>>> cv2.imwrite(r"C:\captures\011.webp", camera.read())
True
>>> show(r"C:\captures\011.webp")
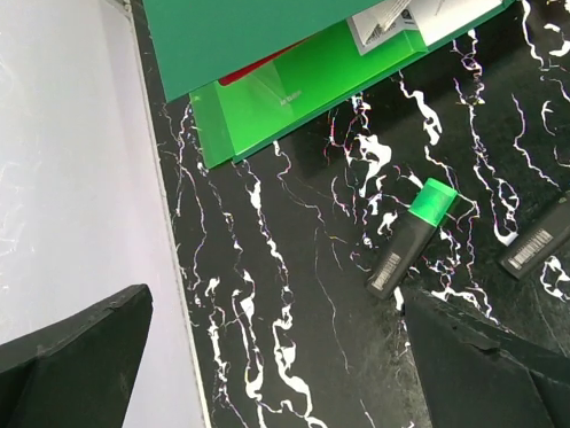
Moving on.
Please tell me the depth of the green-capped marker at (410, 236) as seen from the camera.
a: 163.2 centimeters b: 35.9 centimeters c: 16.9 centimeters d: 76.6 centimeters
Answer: b
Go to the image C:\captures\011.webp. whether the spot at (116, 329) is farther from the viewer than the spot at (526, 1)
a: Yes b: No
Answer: b
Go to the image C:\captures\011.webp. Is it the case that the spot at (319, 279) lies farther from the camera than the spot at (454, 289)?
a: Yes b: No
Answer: a
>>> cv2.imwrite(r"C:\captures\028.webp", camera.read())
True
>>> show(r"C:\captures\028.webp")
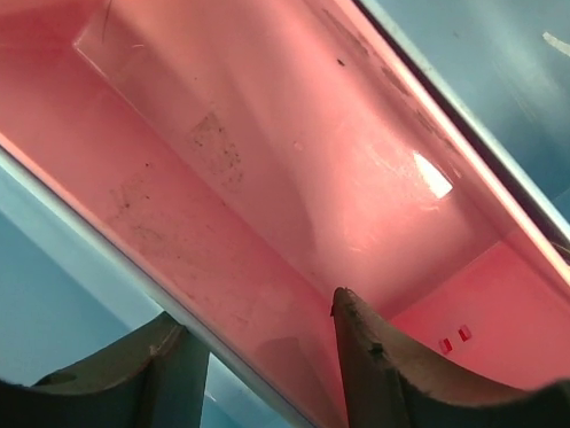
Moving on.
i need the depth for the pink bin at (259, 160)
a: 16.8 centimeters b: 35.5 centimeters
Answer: a
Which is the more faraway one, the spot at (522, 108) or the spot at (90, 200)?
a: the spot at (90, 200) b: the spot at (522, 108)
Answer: b
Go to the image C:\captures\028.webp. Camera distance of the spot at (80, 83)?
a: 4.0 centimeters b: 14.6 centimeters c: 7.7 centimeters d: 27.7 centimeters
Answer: b
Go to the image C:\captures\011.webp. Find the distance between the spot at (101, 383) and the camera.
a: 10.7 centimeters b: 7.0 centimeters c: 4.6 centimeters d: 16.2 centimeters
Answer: a
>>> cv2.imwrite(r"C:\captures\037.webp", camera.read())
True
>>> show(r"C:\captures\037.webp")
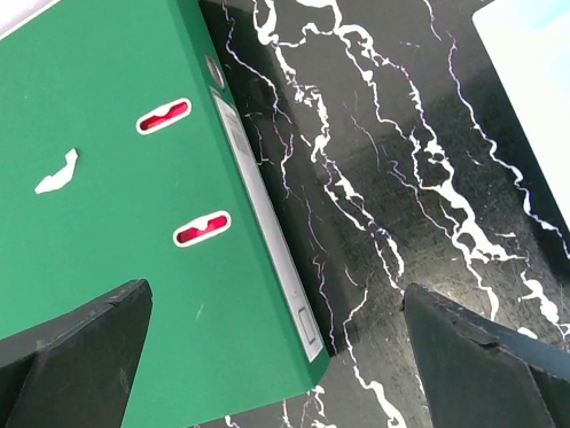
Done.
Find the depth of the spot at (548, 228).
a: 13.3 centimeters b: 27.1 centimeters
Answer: b
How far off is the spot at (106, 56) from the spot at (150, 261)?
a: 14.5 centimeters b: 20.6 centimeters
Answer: a
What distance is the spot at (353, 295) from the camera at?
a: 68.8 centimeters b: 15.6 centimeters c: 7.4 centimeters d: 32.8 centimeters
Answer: d
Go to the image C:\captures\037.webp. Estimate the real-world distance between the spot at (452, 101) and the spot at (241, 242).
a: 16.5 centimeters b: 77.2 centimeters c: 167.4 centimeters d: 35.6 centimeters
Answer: a
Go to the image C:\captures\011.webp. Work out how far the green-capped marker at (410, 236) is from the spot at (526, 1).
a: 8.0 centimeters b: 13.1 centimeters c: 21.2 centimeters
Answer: c
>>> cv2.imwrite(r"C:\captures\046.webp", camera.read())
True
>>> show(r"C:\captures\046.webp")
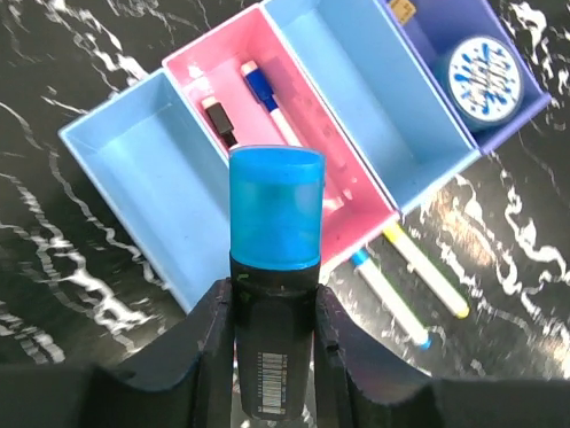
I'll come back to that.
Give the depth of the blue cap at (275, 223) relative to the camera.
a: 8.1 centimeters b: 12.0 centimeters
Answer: b
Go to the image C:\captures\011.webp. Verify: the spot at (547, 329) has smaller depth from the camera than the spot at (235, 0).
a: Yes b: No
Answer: a
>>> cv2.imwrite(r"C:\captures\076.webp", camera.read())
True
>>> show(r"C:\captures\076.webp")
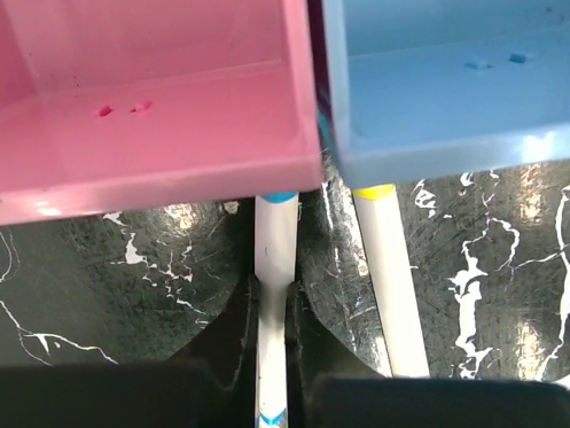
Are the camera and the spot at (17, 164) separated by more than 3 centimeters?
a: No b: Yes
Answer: b
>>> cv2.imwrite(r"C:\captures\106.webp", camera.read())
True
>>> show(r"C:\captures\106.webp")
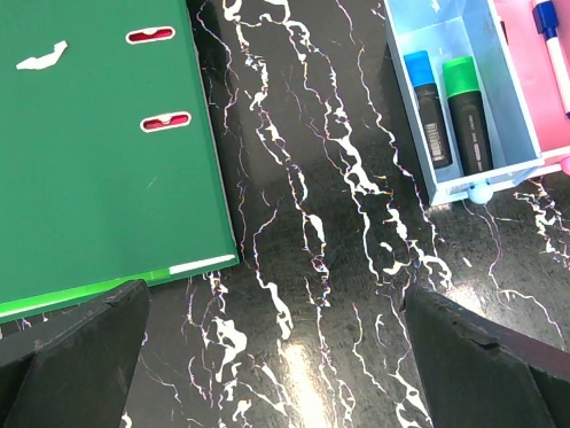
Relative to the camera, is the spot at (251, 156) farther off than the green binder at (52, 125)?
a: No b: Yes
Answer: b
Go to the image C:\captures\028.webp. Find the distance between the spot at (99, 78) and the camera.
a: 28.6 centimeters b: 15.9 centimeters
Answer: b
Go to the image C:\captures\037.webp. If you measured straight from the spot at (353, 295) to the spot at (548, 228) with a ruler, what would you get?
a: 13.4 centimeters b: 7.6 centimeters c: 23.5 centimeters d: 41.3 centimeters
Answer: a
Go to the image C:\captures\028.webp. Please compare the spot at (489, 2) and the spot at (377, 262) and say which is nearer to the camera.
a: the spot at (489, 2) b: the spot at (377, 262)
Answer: a
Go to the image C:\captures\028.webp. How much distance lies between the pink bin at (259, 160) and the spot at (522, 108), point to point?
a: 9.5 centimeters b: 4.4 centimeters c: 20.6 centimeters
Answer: a
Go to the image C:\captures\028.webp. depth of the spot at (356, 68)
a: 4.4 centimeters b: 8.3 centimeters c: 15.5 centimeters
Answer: c
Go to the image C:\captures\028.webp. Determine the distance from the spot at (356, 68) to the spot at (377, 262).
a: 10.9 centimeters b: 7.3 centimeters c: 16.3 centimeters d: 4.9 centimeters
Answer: b
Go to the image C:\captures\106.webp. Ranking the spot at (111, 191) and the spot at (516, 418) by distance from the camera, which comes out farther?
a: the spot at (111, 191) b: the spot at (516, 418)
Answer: a
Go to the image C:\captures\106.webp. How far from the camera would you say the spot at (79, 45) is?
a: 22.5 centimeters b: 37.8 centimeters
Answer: b
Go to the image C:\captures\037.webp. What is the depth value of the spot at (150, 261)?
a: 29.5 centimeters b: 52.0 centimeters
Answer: a
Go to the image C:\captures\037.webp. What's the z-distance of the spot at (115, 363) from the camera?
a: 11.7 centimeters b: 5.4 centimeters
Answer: a
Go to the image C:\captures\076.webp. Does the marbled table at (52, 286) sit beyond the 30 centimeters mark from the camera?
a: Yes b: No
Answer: b
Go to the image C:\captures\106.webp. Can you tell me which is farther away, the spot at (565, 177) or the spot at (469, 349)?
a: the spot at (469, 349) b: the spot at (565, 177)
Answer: b
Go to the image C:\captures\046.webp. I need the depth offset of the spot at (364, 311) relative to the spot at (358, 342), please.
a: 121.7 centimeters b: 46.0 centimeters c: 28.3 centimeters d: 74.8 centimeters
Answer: c
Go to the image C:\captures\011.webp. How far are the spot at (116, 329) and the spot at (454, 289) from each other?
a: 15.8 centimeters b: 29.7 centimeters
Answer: b
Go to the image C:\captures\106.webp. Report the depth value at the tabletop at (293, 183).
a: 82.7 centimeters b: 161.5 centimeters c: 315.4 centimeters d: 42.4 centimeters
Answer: d
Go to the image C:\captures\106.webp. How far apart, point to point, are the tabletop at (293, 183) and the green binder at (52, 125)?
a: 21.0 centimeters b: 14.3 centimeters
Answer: a
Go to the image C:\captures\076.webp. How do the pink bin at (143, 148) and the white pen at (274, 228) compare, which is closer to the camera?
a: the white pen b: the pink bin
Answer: b
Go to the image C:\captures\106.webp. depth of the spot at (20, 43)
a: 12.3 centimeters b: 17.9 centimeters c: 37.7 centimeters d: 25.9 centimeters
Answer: c
